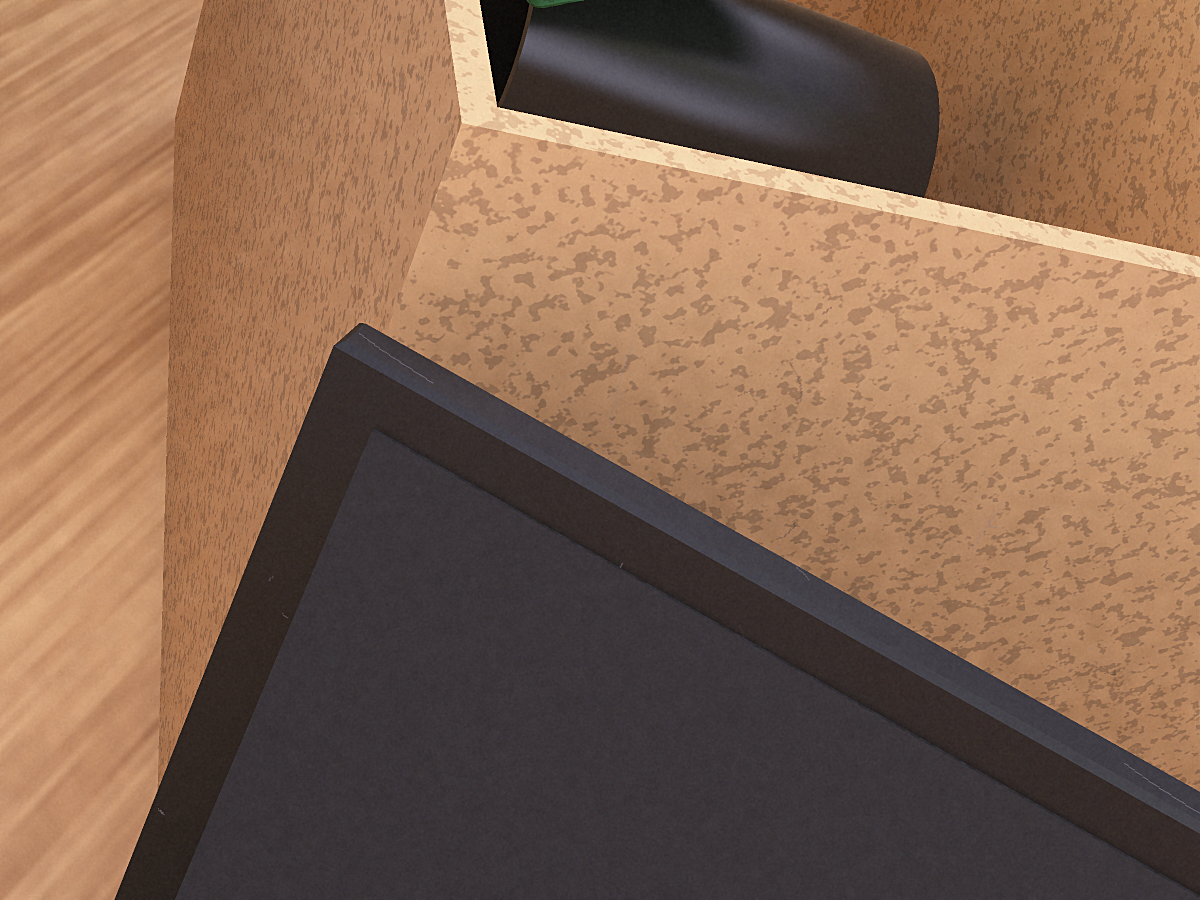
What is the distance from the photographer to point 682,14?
1.541 feet

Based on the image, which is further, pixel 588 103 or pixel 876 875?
pixel 588 103

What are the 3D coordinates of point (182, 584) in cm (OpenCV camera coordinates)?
(-9.5, 3.1, 45.2)

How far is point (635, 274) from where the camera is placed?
0.291 meters

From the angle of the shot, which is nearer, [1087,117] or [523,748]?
[523,748]

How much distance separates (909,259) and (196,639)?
19.3cm

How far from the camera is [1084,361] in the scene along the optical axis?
31.7 centimetres

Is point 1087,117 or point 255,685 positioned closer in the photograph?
point 255,685

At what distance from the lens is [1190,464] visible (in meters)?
0.338

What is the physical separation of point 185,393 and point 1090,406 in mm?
252

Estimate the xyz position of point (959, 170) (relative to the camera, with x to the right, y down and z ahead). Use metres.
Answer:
(0.098, -0.076, 0.544)

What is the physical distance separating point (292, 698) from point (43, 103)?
36.9cm

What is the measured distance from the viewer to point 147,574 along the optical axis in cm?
48.4

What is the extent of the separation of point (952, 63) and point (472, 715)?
339mm

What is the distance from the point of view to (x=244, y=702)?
0.937 feet

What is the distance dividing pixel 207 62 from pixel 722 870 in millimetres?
354

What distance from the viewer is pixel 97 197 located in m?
0.578

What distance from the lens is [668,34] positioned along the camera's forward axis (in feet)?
1.529

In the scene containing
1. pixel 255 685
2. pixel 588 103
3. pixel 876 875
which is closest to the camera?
pixel 876 875

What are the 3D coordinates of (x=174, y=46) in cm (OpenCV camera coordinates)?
(-13.8, -13.0, 64.5)

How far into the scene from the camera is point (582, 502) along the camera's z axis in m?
0.253

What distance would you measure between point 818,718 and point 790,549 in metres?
0.086

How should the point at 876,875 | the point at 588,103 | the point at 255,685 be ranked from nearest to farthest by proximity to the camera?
the point at 876,875, the point at 255,685, the point at 588,103
